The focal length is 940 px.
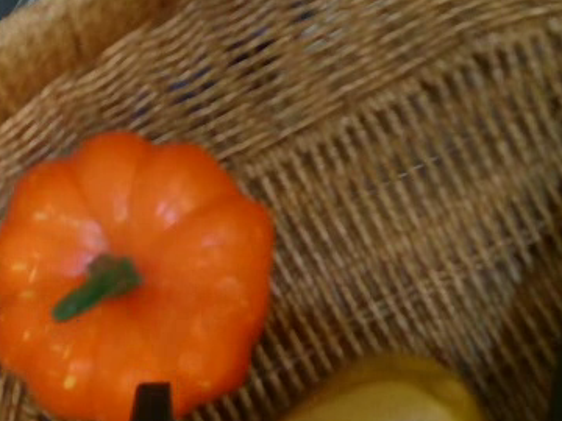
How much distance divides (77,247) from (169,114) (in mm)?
66

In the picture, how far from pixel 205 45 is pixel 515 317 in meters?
0.119

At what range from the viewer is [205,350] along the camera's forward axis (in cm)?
23.5

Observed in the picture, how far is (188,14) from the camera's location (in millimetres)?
263

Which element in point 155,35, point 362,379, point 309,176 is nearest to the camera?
point 362,379

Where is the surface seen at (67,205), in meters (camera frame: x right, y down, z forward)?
(-0.055, -0.001, 0.240)

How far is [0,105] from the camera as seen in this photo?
247 mm

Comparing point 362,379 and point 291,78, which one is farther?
point 291,78

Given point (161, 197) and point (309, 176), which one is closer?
point (161, 197)

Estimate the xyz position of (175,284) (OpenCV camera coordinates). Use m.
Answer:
(-0.026, 0.019, 0.236)

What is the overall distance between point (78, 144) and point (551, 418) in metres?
0.150

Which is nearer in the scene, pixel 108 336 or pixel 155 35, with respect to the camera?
pixel 108 336

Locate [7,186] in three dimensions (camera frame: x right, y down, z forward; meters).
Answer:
(-0.080, -0.007, 0.270)

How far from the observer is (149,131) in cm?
28.7

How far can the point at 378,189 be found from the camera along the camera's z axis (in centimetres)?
28.8

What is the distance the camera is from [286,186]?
29.1 centimetres

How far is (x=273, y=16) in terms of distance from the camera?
0.280 meters

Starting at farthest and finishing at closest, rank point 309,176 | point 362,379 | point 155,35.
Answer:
point 309,176
point 155,35
point 362,379

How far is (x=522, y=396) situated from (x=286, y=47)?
0.403ft

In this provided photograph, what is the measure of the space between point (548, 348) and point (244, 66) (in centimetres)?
12.1

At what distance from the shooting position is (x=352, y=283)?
28.5cm

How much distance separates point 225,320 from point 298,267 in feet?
0.173

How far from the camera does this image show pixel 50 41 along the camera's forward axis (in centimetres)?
24.2
